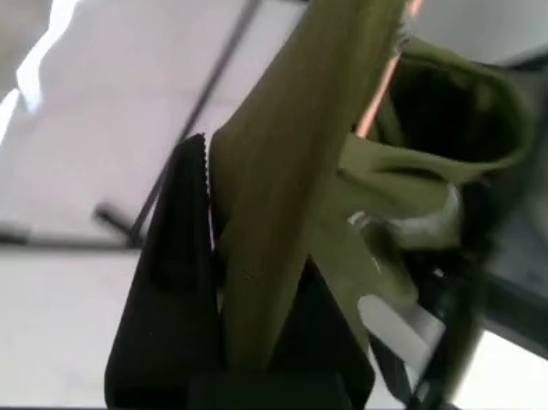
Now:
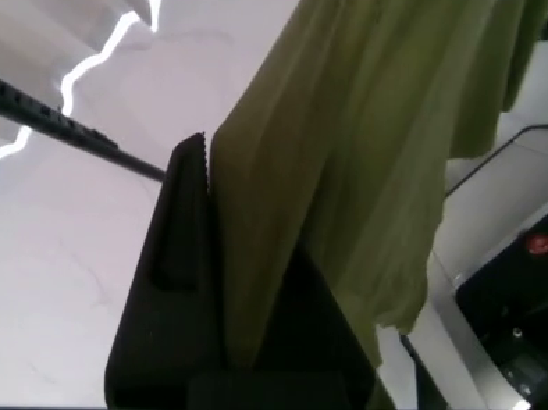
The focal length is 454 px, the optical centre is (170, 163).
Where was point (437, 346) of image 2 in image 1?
[375, 311]
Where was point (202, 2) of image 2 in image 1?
[71, 69]
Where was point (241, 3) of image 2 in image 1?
[107, 60]
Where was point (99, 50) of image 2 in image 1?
out of view
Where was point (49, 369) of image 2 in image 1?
out of view
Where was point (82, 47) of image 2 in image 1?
out of view
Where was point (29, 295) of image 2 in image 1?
out of view
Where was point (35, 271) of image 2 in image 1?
out of view
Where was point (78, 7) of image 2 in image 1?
out of view
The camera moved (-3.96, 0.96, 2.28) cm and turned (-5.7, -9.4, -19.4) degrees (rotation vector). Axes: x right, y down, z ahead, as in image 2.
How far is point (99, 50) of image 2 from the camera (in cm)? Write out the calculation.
In image 1: out of view, so can't triangulate
Estimated depth ≈ 143.0 cm
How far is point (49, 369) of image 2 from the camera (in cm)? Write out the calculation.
In image 1: out of view, so can't triangulate
Estimated depth ≈ 123.9 cm
